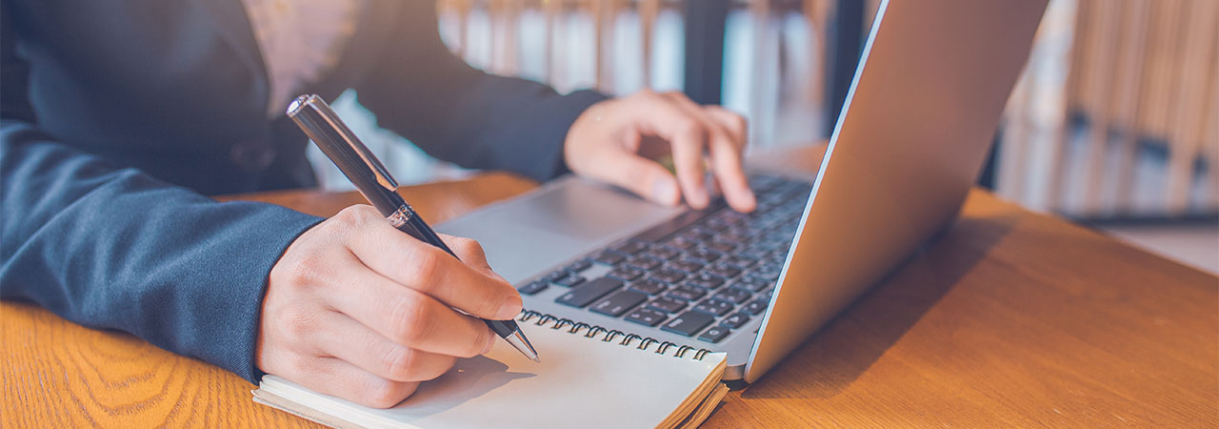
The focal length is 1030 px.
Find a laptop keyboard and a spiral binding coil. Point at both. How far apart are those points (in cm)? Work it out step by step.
Laptop keyboard: at (691, 266), depth: about 51.5 cm
Spiral binding coil: at (612, 334), depth: about 42.1 cm
Difference in the image plane: about 4.6 cm
Depth difference = 51.5 - 42.1 = 9.4 cm
Distance = sqrt(difference in the image plane^2 + depth difference^2) = sqrt(4.6^2 + 9.4^2) = 10.5 cm
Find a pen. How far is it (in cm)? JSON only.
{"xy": [381, 188], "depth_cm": 38.0}
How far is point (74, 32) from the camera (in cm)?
64.3
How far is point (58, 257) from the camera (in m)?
0.45
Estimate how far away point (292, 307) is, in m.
0.38
